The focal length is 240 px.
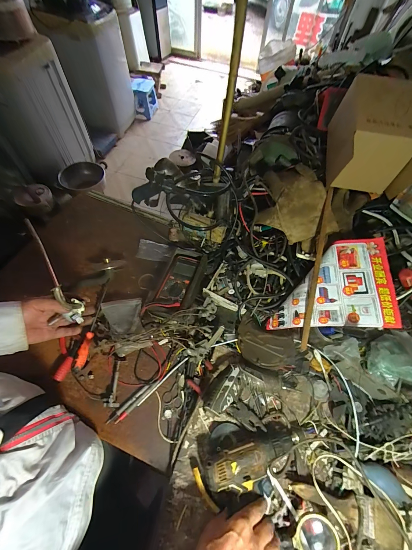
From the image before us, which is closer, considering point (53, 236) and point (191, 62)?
point (53, 236)

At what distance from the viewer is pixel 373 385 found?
1.765 ft

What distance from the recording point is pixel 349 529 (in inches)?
17.79

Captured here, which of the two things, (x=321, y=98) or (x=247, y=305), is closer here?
(x=247, y=305)

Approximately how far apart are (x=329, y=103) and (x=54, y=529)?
105.7 cm

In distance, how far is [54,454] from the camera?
374mm

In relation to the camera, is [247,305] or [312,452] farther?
[247,305]

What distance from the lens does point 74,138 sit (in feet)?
6.771

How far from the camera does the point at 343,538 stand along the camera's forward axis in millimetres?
446

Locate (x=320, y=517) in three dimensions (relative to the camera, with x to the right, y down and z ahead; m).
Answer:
(0.198, 0.419, 0.417)

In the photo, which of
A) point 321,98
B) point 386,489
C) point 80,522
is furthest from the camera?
point 321,98

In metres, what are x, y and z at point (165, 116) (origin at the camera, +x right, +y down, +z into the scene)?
(-0.321, -1.261, 1.924)

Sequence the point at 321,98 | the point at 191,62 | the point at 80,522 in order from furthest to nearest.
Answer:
1. the point at 191,62
2. the point at 321,98
3. the point at 80,522

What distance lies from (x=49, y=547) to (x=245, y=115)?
187.1 centimetres

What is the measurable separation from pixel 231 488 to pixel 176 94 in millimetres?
2263

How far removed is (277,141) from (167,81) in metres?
1.542

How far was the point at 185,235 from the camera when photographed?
81.1cm

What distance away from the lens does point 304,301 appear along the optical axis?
0.573m

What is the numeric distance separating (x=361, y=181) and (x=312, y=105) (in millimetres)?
344

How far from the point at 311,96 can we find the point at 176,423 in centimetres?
99.2

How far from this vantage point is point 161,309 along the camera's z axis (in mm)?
630

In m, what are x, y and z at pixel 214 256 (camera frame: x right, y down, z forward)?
(0.026, -0.059, 0.746)

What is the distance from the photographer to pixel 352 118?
524 mm
